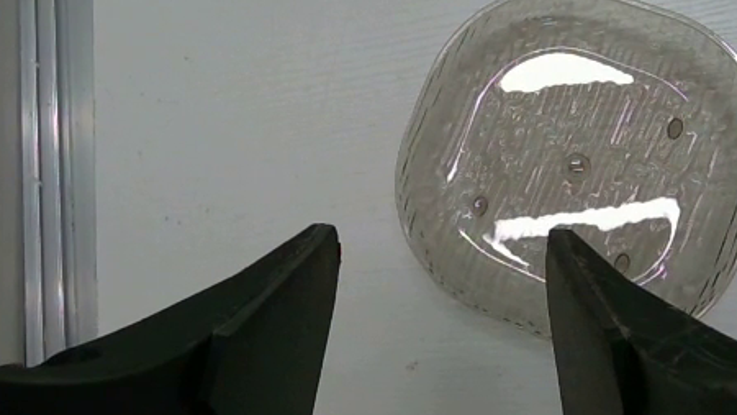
In the direction the gripper is pointing, how far off is the plate at pixel [588, 156] (millimetres)?
101mm.

Relative to my gripper, is the aluminium rail at pixel [51, 50] on the left or the right?
Left.

Tell me whether the jaws would still fall short of the aluminium rail at pixel [51, 50] once pushed 82mm along their axis.
Yes.

Tell me whether the plate at pixel [588, 156] is left or right of the end effector.
Right.

